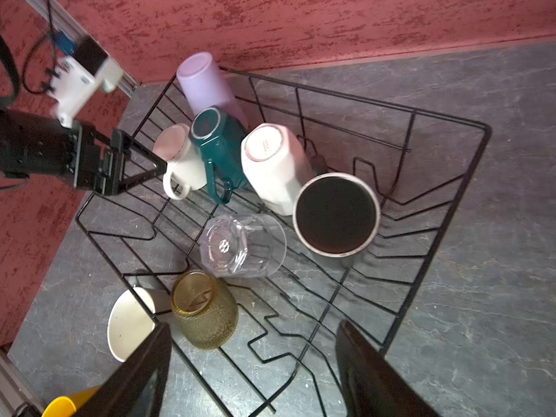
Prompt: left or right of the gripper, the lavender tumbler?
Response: Left

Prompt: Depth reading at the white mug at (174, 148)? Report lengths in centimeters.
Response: 37.3 cm

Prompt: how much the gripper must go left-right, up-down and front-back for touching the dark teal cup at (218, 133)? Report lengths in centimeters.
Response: Left by 3.8 cm / up by 2.6 cm / forward by 24.7 cm

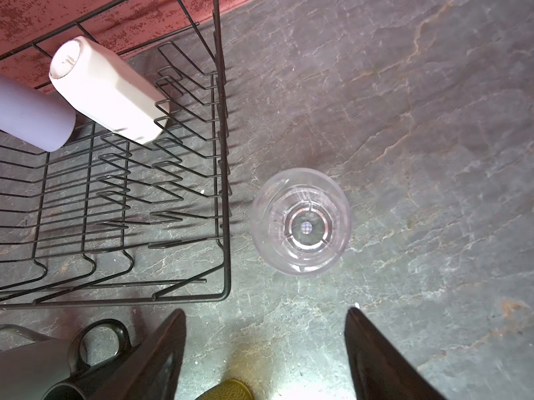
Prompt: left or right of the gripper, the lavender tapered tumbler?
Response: Left

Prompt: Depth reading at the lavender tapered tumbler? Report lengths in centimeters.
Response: 33.3 cm

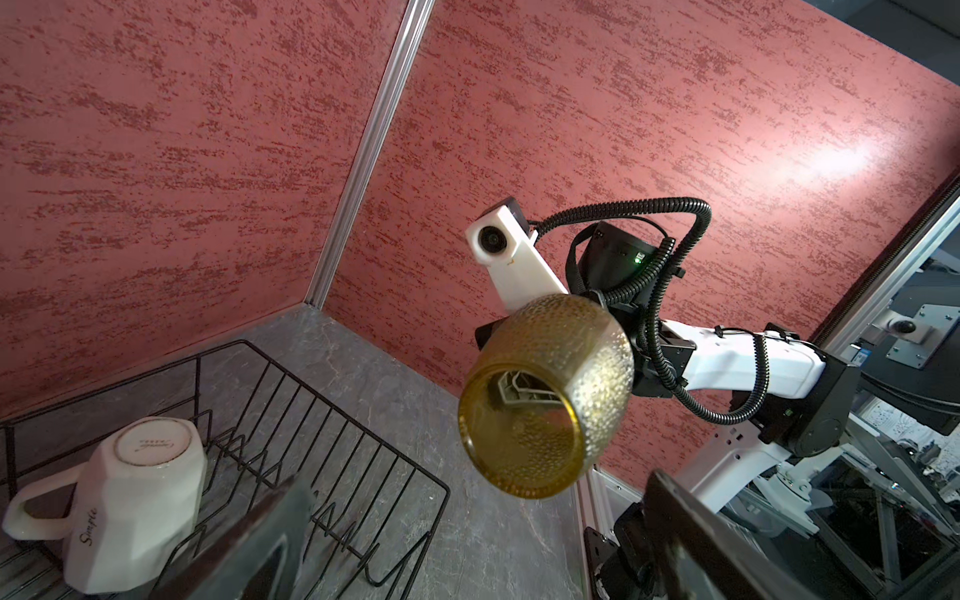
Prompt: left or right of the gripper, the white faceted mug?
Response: Left

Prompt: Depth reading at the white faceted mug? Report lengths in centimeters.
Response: 25.0 cm

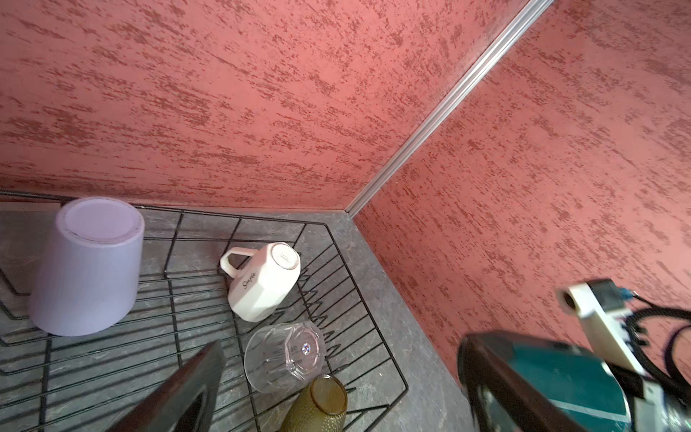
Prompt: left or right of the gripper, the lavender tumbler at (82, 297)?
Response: Left

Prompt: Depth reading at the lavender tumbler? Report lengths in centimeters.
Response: 23.7 cm

